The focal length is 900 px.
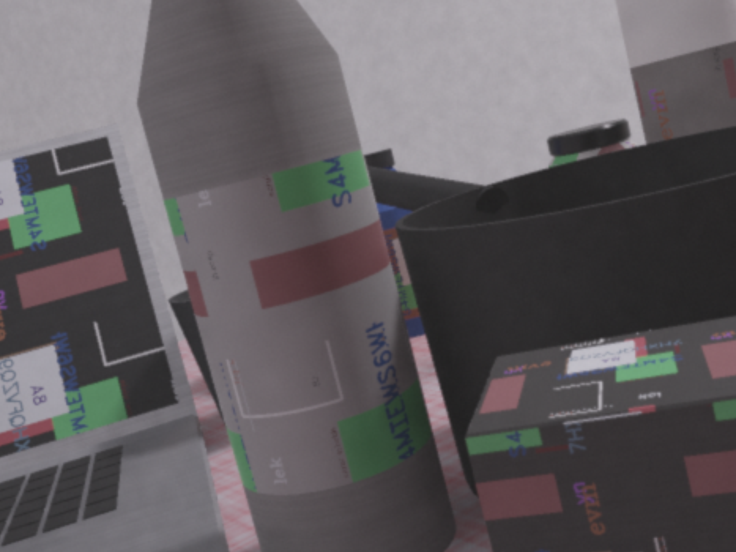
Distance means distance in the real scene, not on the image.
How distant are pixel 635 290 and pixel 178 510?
23.4 centimetres

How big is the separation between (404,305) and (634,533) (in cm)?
46.5

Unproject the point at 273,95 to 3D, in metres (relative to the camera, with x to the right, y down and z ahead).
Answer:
(-0.031, -0.060, 0.297)

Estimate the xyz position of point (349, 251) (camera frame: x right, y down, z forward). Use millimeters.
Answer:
(-7, -8, 312)

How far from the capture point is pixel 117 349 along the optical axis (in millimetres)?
583

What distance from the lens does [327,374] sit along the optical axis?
1.015 feet

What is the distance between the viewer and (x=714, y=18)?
0.54m

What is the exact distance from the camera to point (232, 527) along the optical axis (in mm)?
409

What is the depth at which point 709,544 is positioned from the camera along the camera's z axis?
0.21 meters

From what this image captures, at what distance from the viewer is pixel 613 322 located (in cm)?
29.5

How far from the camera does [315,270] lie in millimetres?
306

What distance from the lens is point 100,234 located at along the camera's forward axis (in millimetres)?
609

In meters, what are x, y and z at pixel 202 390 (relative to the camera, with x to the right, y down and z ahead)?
(-0.126, 0.087, 0.686)

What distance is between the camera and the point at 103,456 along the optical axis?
0.53 meters
